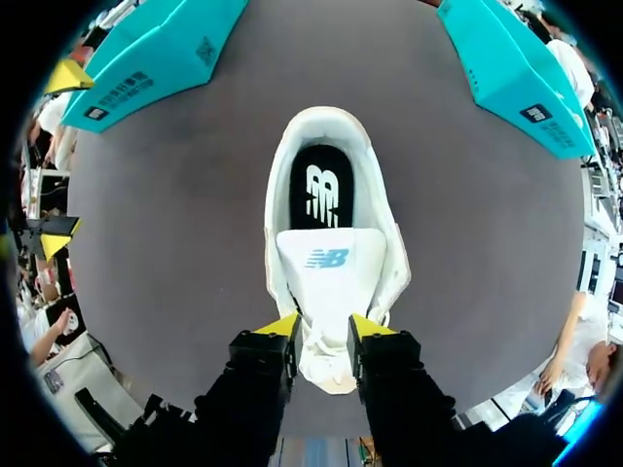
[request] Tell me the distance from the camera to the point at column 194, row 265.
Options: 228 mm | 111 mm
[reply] 228 mm
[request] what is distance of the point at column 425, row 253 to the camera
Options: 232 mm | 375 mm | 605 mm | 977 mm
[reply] 232 mm
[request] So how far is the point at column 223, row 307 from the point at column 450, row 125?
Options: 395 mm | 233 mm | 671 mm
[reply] 395 mm
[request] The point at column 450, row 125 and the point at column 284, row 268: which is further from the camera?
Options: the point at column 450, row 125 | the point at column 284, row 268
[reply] the point at column 450, row 125
